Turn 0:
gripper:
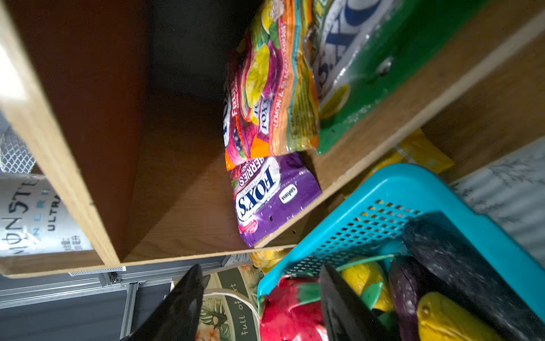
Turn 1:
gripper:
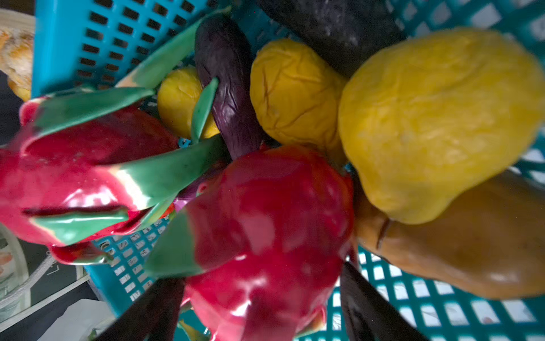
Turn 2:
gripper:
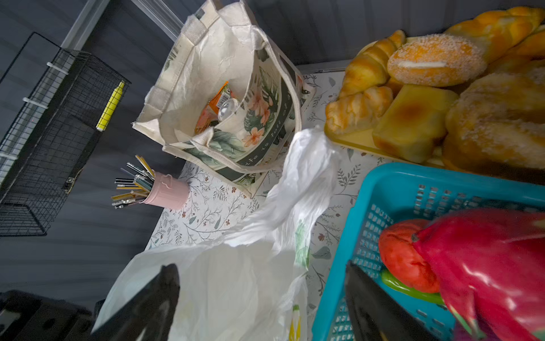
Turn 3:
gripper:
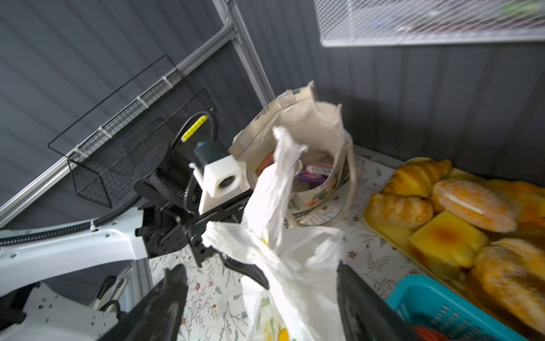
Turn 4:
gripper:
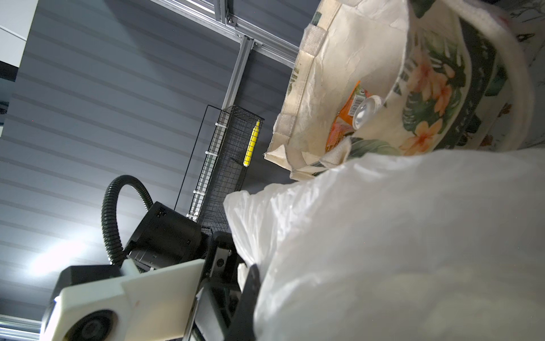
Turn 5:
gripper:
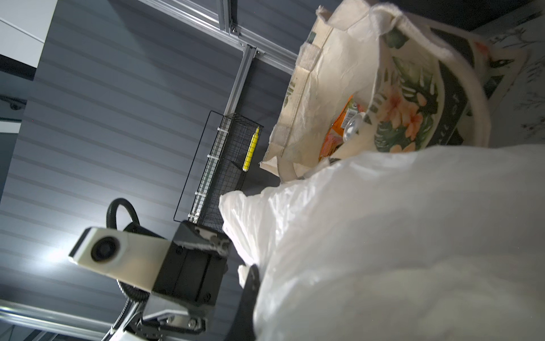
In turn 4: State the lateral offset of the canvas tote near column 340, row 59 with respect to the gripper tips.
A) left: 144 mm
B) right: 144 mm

B

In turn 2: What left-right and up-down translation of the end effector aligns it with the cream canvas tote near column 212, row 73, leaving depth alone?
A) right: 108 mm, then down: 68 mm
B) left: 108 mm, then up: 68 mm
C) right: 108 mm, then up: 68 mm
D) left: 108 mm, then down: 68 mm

B

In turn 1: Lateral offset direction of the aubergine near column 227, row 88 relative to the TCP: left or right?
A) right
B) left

B

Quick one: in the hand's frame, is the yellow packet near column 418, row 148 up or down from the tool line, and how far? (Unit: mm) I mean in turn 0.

Up: 13 mm

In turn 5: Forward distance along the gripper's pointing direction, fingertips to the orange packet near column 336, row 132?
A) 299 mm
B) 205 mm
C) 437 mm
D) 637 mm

A

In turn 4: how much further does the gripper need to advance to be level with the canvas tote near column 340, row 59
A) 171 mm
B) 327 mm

B

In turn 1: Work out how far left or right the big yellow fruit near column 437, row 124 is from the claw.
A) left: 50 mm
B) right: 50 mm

B

